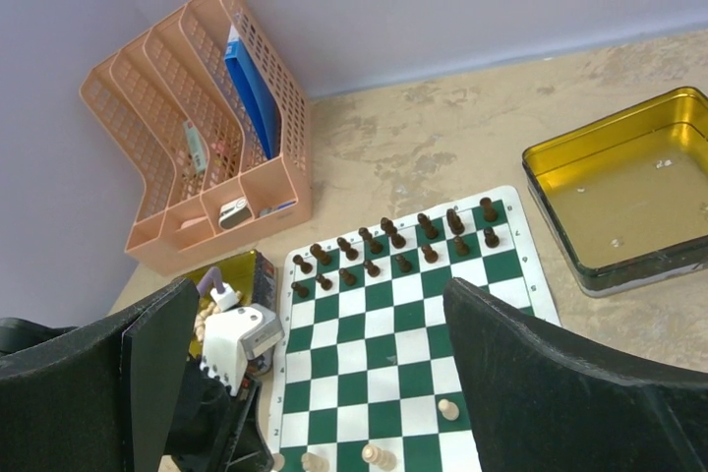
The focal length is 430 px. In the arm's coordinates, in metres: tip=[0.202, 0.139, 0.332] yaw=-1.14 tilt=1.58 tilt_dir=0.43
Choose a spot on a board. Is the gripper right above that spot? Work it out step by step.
Board: pixel (366, 373)
Spot straight below the gripper: (506, 467)
Error right in the image ≈ -0.126 m
Error up in the image ≈ 0.110 m
Image right, in the arm's axes = (cos(yaw), sin(yaw)) = (cos(-1.14), sin(-1.14)) = (0.418, -0.909)
Image up, in the arm's axes = (-sin(yaw), cos(yaw)) = (0.909, 0.418)
Move = error right * image right + error up * image up = -0.126 * (0.418, -0.909) + 0.110 * (0.909, 0.418) = (0.047, 0.161) m
Target = tip + move = (0.202, 0.139) + (0.047, 0.161) = (0.249, 0.300) m
Length of the move = sqrt(0.047^2 + 0.161^2) = 0.168 m
Lined up (within 0.02 m)? 0.168 >= 0.02, so no
